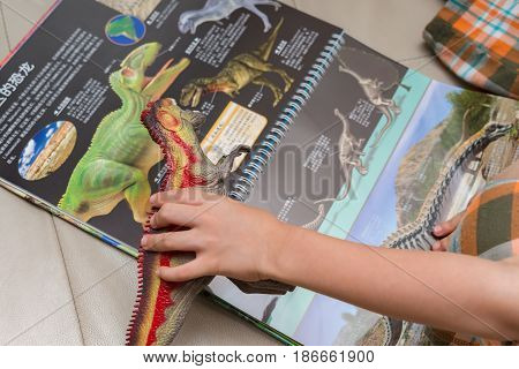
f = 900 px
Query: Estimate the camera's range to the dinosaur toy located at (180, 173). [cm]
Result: 77.4 cm.
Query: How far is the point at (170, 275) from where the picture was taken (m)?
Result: 0.736 m.
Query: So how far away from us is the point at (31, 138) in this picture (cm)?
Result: 86.7 cm.
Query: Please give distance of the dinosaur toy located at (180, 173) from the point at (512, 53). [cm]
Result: 39.6 cm.
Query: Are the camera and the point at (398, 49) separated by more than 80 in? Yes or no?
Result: No.
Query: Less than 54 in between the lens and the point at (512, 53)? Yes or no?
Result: Yes.
